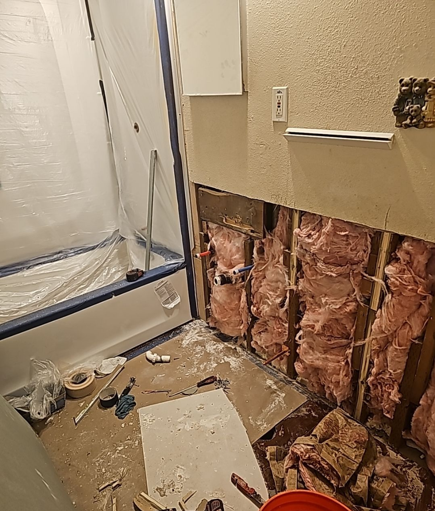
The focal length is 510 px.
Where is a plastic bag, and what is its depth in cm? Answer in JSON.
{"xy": [39, 390], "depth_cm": 208.2}
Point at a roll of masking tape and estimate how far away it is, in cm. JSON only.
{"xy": [81, 387], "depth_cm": 215.2}
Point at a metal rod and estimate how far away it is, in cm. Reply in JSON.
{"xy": [150, 206], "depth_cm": 247.0}
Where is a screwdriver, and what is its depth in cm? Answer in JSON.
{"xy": [198, 385], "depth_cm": 218.8}
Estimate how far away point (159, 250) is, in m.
2.642
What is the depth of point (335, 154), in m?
1.694
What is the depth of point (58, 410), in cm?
211.1
